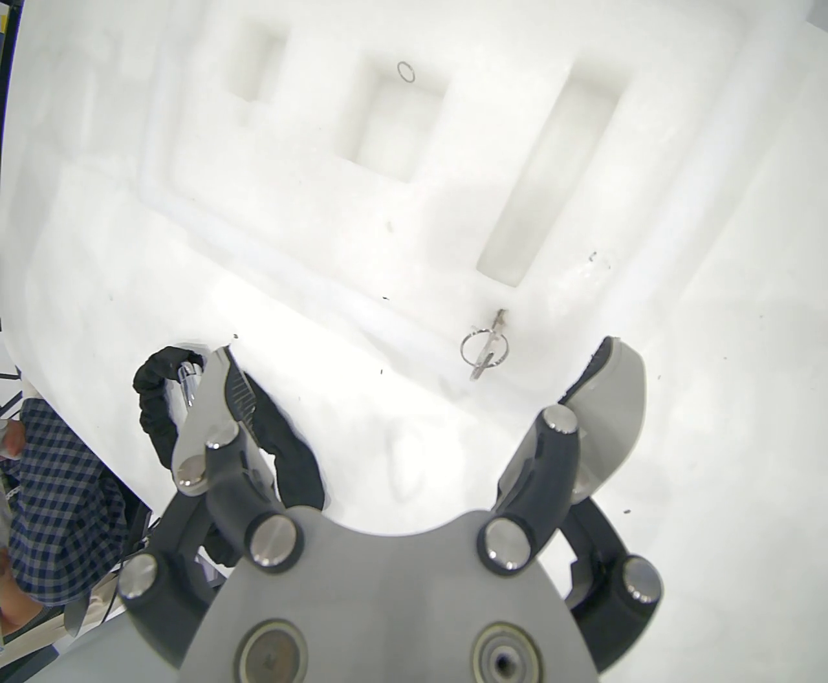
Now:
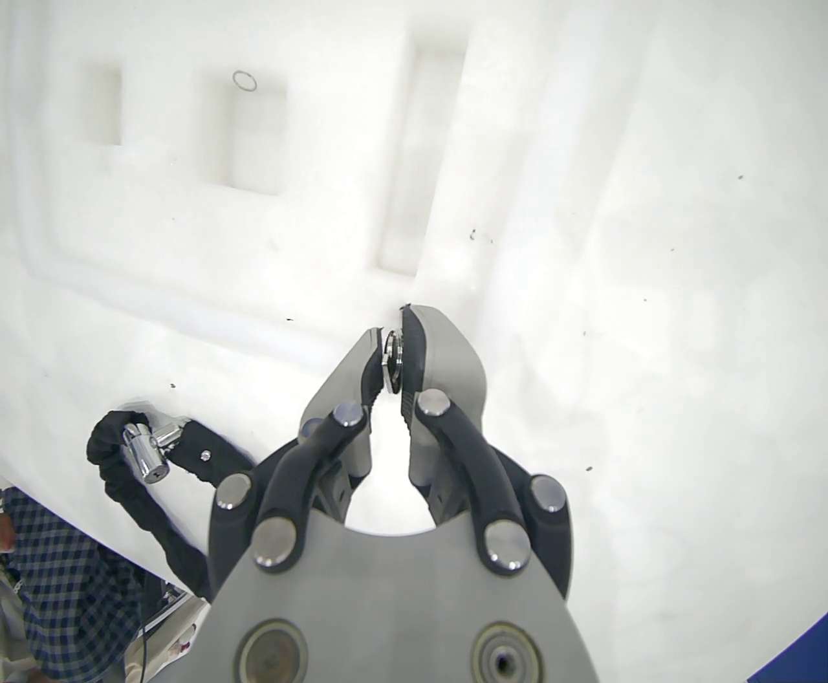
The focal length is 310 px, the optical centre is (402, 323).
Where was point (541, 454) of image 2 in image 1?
hidden
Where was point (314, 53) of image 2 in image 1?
[478, 61]
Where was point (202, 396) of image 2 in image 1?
[263, 353]
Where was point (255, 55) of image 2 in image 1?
[420, 51]
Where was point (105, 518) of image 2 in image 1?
[125, 448]
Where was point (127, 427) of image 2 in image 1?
[183, 364]
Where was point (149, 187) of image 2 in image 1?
[282, 148]
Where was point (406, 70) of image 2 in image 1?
[563, 96]
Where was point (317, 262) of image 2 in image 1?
[426, 251]
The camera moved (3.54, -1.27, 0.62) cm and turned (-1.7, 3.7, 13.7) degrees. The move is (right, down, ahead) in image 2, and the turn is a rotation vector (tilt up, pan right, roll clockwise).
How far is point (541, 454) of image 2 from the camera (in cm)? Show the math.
Match in image 1: hidden, so can't triangulate
Depth ≈ 18.9 cm
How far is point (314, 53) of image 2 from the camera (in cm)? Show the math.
Match in image 1: (478, 61)
Lens distortion: too large to triangulate
Depth ≈ 13.1 cm
